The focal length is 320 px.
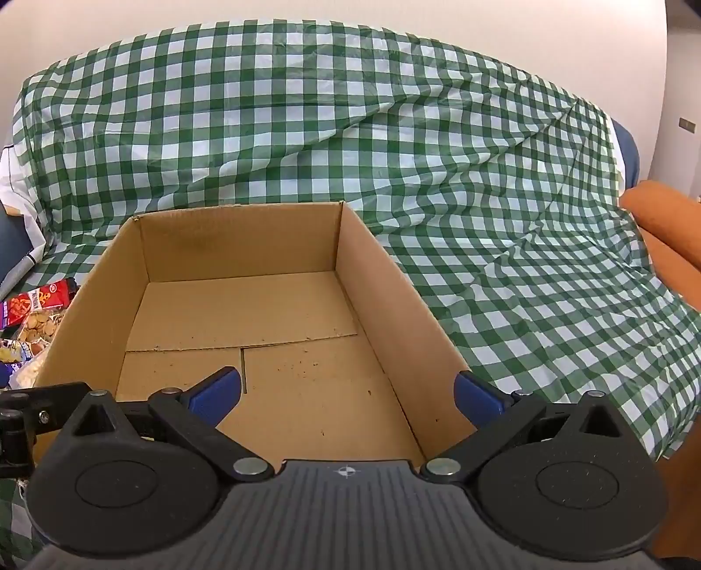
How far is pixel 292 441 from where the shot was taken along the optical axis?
9.75 inches

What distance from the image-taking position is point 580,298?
524 mm

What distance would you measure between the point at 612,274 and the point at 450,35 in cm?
72.7

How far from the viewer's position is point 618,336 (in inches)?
17.16

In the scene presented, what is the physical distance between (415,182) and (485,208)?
0.653ft

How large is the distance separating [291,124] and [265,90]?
91 millimetres

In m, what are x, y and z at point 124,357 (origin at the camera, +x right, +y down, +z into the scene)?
(-0.239, 0.068, 0.292)

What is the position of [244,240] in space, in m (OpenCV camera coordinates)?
(-0.130, -0.067, 0.403)

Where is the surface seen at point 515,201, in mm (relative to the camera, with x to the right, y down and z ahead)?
(421, -229, 715)

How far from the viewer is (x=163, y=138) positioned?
0.51 metres

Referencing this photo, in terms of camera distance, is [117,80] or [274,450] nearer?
[274,450]

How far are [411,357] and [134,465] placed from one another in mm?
231

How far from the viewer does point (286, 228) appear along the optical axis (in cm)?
40.9

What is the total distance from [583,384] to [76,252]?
2.842ft

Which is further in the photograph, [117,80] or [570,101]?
[570,101]

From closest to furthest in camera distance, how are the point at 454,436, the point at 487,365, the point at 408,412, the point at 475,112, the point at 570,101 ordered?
the point at 454,436
the point at 408,412
the point at 487,365
the point at 475,112
the point at 570,101

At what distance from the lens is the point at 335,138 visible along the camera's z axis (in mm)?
597

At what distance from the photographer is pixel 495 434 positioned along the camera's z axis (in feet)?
0.22

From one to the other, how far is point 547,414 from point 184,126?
676mm

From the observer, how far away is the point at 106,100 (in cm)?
44.6

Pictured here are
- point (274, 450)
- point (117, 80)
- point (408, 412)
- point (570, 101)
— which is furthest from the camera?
point (570, 101)

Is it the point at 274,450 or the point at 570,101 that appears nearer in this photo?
the point at 274,450

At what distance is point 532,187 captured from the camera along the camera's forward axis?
725 mm
